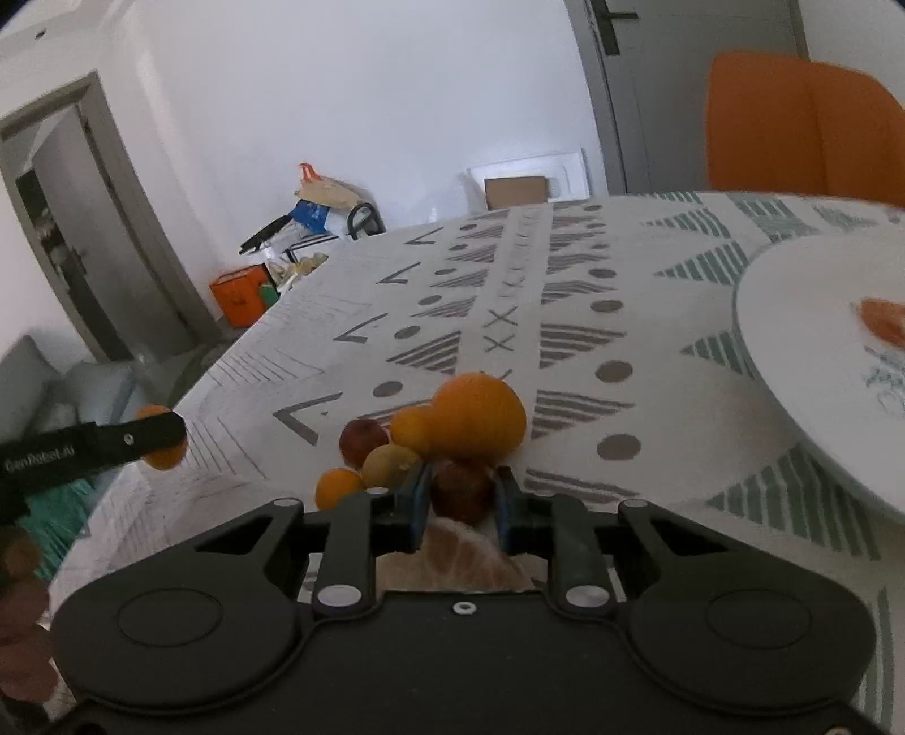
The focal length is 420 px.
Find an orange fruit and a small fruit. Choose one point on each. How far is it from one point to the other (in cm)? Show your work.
Orange fruit: at (479, 419), depth ~ 16.3 cm
Small fruit: at (362, 435), depth ~ 19.6 cm
Gap across the image ~ 5.5 cm
Depth gap = 19.6 - 16.3 = 3.3 cm
Total distance = sqrt(gap across the image**2 + depth gap**2) = sqrt(5.5**2 + 3.3**2) = 6.4 cm
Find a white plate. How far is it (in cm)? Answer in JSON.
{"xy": [784, 289], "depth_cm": 17.1}
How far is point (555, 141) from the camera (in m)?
1.395
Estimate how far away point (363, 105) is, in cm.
147.0
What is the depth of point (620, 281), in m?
0.257
